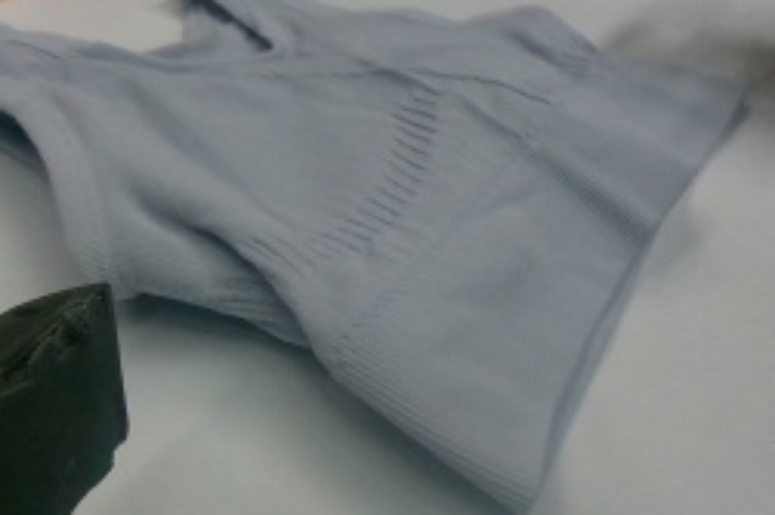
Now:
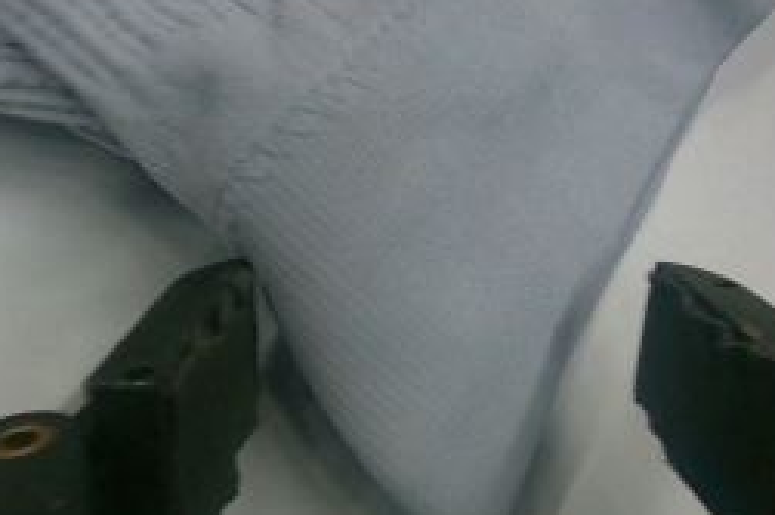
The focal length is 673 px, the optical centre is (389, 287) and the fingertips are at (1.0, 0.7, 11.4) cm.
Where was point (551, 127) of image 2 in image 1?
[527, 300]
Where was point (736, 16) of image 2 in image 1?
[636, 233]
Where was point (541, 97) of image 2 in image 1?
[520, 284]
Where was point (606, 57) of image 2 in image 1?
[559, 260]
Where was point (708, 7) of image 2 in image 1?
[619, 230]
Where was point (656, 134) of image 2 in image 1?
[597, 300]
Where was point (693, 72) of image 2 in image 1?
[616, 266]
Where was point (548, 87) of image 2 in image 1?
[523, 278]
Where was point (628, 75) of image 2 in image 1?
[574, 269]
